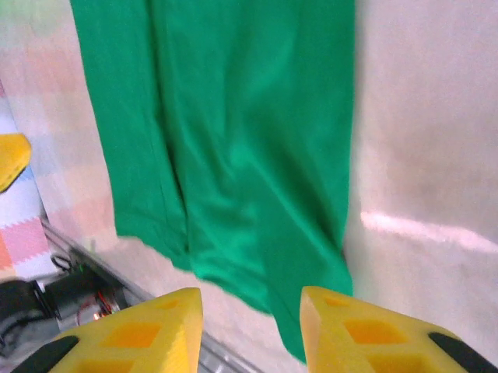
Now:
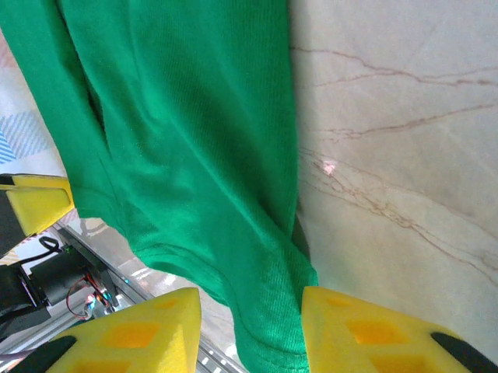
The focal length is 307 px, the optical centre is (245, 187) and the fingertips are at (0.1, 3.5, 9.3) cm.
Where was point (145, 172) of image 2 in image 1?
[217, 202]
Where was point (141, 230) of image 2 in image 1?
[201, 248]
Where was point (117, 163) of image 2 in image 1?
[192, 194]
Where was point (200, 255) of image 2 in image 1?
[250, 270]
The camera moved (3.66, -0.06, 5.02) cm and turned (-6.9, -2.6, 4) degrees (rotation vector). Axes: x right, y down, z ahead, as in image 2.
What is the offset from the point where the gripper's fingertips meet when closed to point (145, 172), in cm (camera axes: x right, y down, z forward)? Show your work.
Same point in image 1: (217, 202)
Lens distortion: small
Without the rotation = (217, 202) rotated by (6.9, 2.6, -4) degrees = (231, 166)
Disparity in x = 231 - 145 = 86 px
Pixels from centre = 231 - 245 = -14 px
Depth = (focal length * move right - pixels from centre * move ahead) / disparity = (307 * 3.66 - (-14) * 5.02) / 86 = (1123.62 - (-70.28)) / 86 = 1193.9 / 86 = 13.9 cm
Right of the camera = (x - centre x) * depth / focal length = (145 - 245) * 13.9 / 307 = -4.5 cm
Down from the camera = (y - centre y) * depth / focal length = (172 - 187) * 13.9 / 307 = -0.7 cm
Offset = (right, down, depth) - fingertips = (-4.5, -0.7, 13.9) - (0.1, 3.5, 9.3) = (-4.6, -4.2, 4.6) cm
If I closed now, would that point be between the fingertips? no
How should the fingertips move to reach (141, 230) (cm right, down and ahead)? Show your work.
Same point in image 1: (201, 248)
Lens distortion: small
Without the rotation = (201, 248) rotated by (6.9, 2.6, -4) degrees = (219, 212)
Disparity in x = 219 - 141 = 78 px
Pixels from centre = 219 - 245 = -26 px
Depth = (focal length * move right - pixels from centre * move ahead) / disparity = (307 * 3.66 - (-26) * 5.02) / 78 = (1123.62 - (-130.52)) / 78 = 1254.14 / 78 = 16.1 cm
Right of the camera = (x - centre x) * depth / focal length = (141 - 245) * 16.1 / 307 = -5.5 cm
Down from the camera = (y - centre y) * depth / focal length = (230 - 187) * 16.1 / 307 = 2.3 cm
Offset = (right, down, depth) - fingertips = (-5.5, 2.3, 16.1) - (0.1, 3.5, 9.3) = (-5.6, -1.2, 6.8) cm
If I closed now, would that point be between the fingertips? no
